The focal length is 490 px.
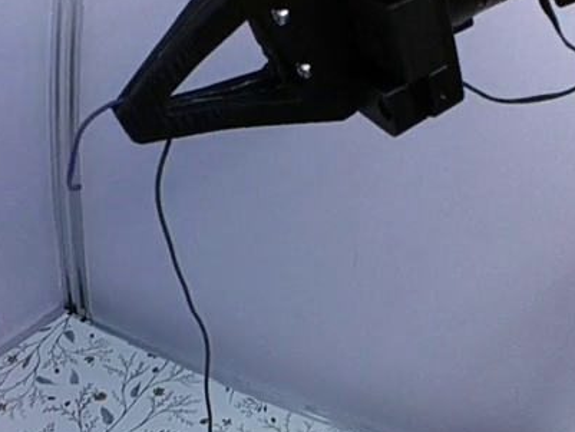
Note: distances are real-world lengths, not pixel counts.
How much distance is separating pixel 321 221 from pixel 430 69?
1.322 feet

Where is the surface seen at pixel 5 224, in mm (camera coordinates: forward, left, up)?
(580, 378, -8)

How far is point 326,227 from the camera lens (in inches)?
21.28

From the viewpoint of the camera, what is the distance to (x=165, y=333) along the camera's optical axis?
0.69m

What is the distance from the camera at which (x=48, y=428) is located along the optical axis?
0.48m

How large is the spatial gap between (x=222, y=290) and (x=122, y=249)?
167mm

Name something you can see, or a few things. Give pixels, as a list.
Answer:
- cable (188, 303)

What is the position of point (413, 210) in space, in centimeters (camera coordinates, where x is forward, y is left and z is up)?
(49.6, -13.1, 0.6)

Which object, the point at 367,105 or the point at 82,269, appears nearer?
the point at 367,105

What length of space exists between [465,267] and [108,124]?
1.565 feet

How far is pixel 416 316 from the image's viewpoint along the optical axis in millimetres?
533

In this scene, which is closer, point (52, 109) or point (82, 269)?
point (52, 109)

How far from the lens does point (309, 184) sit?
0.53 metres

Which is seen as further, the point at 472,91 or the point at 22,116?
the point at 22,116

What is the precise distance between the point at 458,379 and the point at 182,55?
51.7 cm

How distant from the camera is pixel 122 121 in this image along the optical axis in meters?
0.16

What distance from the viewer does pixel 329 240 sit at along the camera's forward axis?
544mm

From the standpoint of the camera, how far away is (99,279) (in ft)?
2.34
